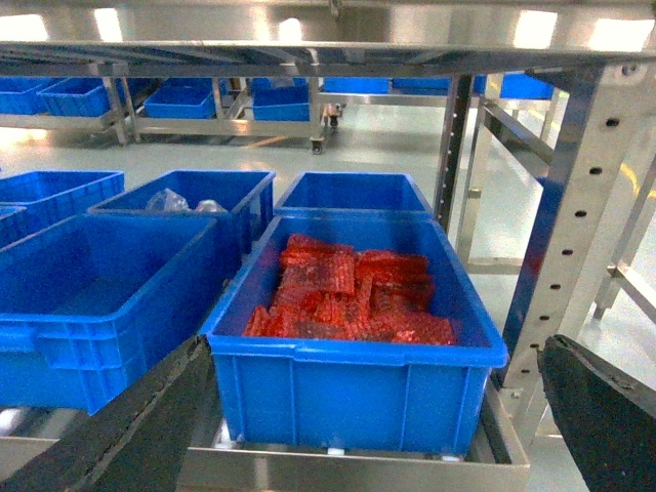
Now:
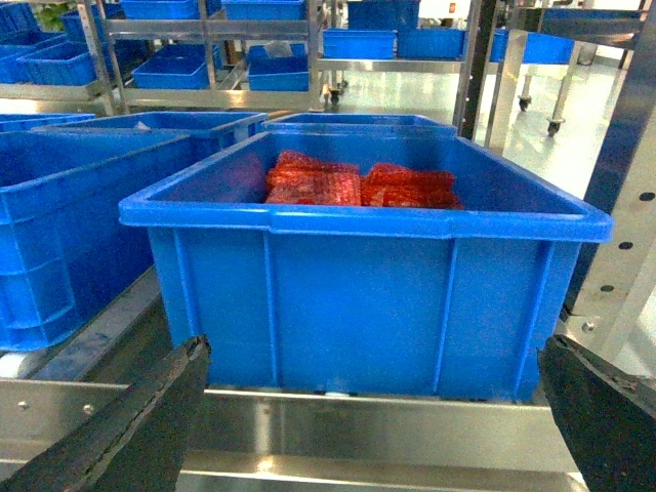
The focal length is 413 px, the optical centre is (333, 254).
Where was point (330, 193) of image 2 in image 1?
[331, 277]
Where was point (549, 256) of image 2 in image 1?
[468, 375]
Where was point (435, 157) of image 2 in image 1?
[415, 237]
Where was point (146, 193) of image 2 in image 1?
[210, 324]
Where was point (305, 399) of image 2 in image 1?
[314, 456]
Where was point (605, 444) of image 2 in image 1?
on the gripper
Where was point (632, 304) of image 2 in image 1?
hidden
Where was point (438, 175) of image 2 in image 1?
[415, 259]
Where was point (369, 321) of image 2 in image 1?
[356, 407]
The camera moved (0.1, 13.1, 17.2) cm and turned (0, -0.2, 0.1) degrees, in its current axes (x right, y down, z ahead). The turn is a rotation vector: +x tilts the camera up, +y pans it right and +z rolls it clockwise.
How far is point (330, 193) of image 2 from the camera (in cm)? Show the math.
Match in image 1: (331, 277)
Lens distortion: small
Corrected for the turn = (331, 277) rotated by (0, 0.2, -0.1) degrees = (332, 277)
Disparity in y = 277 - 193 = 84 px
Pixels from centre = 277 - 254 = 23 px
Depth = (focal length × move down - pixels from centre × move ahead) / disparity = (413 × 13.1 - 23 × 17.2) / 84 = (5410.3 - 395.6) / 84 = 5014.7 / 84 = 59.7 cm
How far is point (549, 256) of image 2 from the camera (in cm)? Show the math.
Match in image 1: (468, 375)
Lens distortion: small
Corrected for the turn = (468, 375) rotated by (0, 0.2, -0.1) degrees = (470, 375)
Disparity in y = 375 - 256 = 119 px
Pixels from centre = 375 - 254 = 121 px
Depth = (focal length × move down - pixels from centre × move ahead) / disparity = (413 × 13.1 - 121 × 17.2) / 119 = (5410.3 - 2081.2) / 119 = 3329.1 / 119 = 28.0 cm
